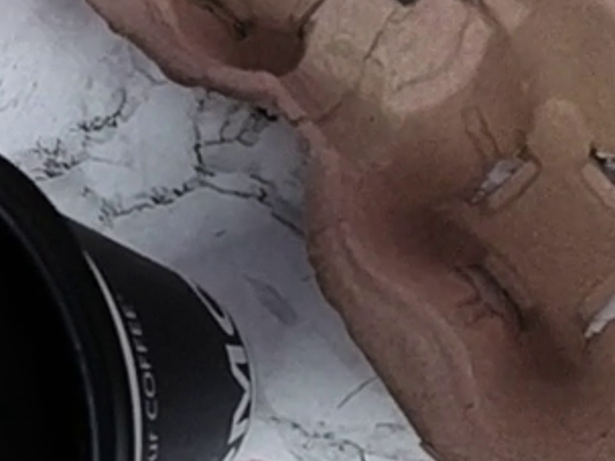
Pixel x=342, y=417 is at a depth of 184 mm.
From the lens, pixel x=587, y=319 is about 168 mm away.
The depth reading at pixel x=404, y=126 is 154 mm.
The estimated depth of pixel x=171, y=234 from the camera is 203 mm.
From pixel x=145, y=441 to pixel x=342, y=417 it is 99 mm.
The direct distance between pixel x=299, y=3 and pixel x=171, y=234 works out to 78 mm.
